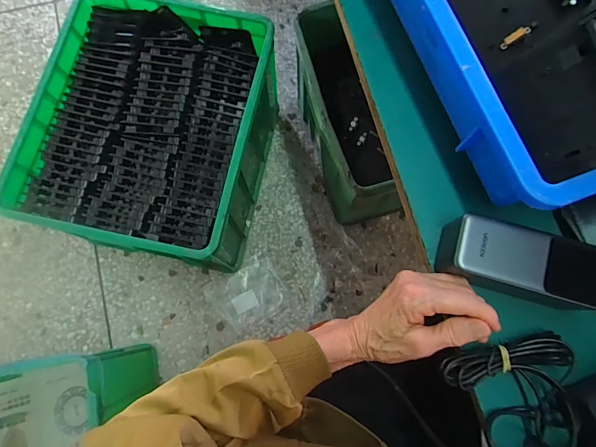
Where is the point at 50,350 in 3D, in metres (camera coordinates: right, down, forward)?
(-0.723, 0.373, 1.067)

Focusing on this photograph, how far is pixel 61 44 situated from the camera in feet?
2.934

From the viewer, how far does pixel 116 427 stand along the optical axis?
10.83 inches

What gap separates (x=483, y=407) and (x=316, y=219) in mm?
875

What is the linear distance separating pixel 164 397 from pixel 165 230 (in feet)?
1.823

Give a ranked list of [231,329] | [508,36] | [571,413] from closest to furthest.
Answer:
1. [571,413]
2. [508,36]
3. [231,329]

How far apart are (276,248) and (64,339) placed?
0.676 meters

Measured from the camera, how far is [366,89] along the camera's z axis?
411mm

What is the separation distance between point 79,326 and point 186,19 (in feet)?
3.029

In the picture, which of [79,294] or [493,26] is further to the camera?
[79,294]

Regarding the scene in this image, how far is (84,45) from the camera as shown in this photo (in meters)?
0.935

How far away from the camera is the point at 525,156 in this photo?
10.93 inches

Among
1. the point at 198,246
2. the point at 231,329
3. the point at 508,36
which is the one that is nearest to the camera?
the point at 508,36

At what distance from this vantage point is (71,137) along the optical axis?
86.8cm

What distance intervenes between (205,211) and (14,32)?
1183 mm

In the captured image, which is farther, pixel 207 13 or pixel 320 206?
pixel 320 206

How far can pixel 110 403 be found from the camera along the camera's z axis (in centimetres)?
75.4

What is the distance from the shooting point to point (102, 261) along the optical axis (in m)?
1.125

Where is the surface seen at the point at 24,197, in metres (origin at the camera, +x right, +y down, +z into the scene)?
(-0.610, -0.057, 0.823)

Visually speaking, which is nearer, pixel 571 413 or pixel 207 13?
pixel 571 413

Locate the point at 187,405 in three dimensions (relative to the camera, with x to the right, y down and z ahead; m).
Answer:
(-0.090, 0.148, 0.293)

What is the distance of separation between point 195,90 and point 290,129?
418 mm

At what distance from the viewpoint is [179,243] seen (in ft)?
2.651
